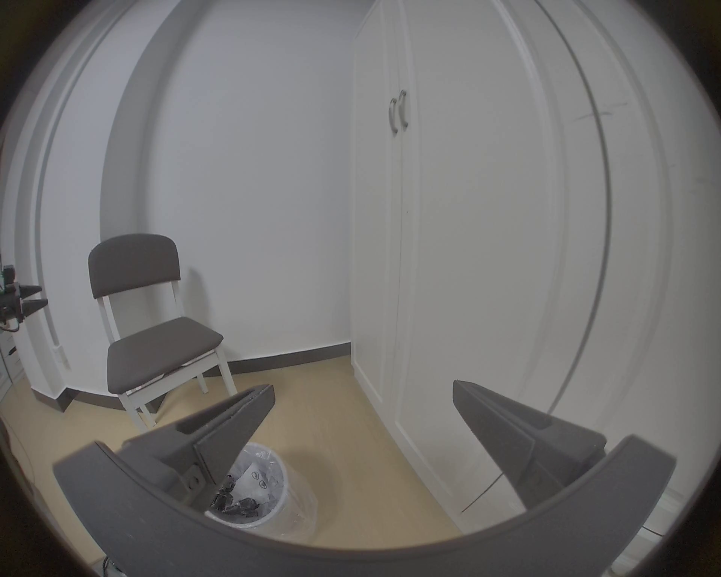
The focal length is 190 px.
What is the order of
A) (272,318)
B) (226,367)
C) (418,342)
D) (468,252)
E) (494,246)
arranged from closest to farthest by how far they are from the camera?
(494,246)
(468,252)
(418,342)
(226,367)
(272,318)

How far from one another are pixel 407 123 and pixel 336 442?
1035 millimetres

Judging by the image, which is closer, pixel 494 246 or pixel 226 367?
pixel 494 246

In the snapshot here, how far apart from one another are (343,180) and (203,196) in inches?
27.81

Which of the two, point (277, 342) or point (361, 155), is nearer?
point (361, 155)

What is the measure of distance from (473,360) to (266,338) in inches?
39.46

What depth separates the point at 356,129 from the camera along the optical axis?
634mm

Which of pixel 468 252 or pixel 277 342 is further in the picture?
pixel 277 342

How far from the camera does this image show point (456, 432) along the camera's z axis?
33.1 centimetres

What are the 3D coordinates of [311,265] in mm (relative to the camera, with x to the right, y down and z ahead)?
(-256, -130, 995)

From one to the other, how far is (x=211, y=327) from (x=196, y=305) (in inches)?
5.38

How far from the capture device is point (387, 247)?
540 mm

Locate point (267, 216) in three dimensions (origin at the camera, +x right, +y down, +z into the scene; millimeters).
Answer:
(-450, -353, 855)

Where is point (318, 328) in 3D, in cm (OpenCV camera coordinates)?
(-24.2, 22.0, 109.2)

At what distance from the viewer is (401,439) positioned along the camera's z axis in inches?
22.05

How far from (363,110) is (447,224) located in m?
0.608

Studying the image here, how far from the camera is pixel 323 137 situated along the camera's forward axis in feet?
2.767

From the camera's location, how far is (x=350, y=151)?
0.711m

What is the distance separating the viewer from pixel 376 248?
0.604 metres

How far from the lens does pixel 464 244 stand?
300 millimetres

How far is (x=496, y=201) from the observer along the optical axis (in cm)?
23.1

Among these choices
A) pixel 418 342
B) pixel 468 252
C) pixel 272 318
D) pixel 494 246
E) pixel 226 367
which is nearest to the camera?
pixel 494 246

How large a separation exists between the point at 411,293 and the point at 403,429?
45.1 centimetres
